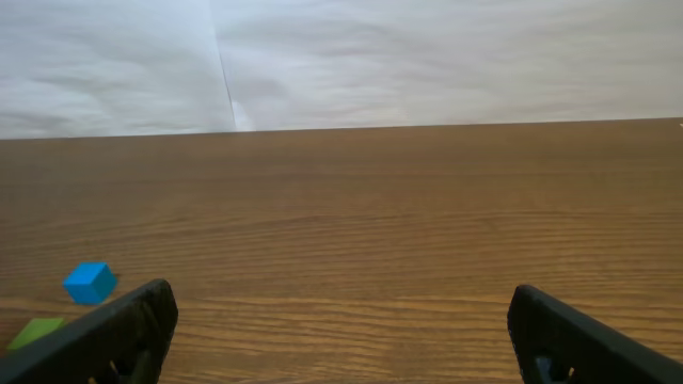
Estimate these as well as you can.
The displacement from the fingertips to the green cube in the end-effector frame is 235 mm to the left, 142 mm down and 110 mm forward.
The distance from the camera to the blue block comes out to 311 mm.
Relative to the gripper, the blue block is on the left.
